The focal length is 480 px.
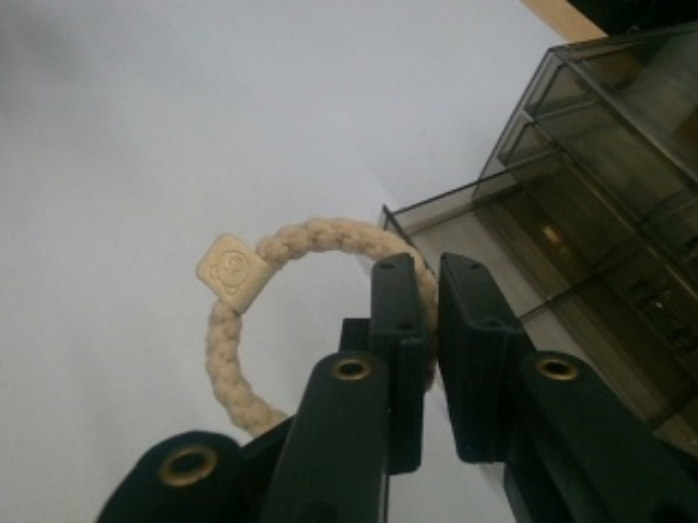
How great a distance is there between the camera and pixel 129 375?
0.199m

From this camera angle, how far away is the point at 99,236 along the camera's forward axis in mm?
233

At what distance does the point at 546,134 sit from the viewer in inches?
8.76

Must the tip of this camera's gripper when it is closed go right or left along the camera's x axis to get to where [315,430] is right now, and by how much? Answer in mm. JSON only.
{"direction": "left", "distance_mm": 19}

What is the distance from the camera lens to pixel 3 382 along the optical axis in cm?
19.0

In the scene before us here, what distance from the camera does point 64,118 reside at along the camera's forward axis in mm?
271

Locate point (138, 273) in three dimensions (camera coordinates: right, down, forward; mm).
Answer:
(-97, 6, 225)

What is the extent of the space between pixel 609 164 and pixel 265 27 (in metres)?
0.270

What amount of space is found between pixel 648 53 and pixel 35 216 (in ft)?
1.021

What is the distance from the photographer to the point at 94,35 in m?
0.317

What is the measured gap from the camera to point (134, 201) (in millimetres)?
248

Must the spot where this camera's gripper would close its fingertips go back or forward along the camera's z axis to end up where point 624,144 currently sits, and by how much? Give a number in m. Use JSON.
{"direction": "forward", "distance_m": 0.078}

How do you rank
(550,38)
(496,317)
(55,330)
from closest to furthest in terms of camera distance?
(496,317)
(55,330)
(550,38)

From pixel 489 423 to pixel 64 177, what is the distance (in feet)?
0.825

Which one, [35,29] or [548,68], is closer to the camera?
[548,68]

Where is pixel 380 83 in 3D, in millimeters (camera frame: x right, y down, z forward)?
(23, -128, 341)

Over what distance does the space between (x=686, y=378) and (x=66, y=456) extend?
0.261 meters

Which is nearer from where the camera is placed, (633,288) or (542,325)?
(633,288)

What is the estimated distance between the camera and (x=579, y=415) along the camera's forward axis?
0.057m

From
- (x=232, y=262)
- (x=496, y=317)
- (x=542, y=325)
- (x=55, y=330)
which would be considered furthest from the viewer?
(x=542, y=325)

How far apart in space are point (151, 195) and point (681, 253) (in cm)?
24.8

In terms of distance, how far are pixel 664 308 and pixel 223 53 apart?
30.5cm

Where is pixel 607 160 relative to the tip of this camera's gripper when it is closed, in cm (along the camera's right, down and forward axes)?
(9.7, -5.1, 8.7)

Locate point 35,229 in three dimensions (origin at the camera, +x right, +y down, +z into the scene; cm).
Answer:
(-14.7, -1.5, 23.0)

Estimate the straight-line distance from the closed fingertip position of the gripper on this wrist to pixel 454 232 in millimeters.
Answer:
162

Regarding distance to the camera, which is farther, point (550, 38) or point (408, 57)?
point (550, 38)

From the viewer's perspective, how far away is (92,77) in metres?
0.294
